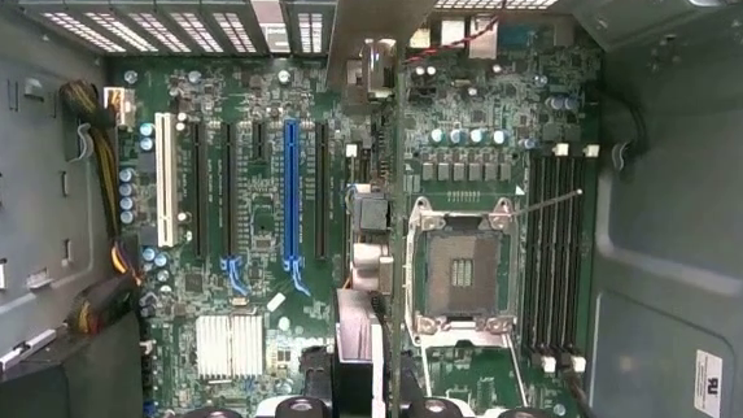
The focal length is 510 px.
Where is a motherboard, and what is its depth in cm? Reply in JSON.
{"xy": [258, 184], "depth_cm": 34.1}
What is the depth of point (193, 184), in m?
0.339
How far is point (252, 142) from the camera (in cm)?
33.5
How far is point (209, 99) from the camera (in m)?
0.336
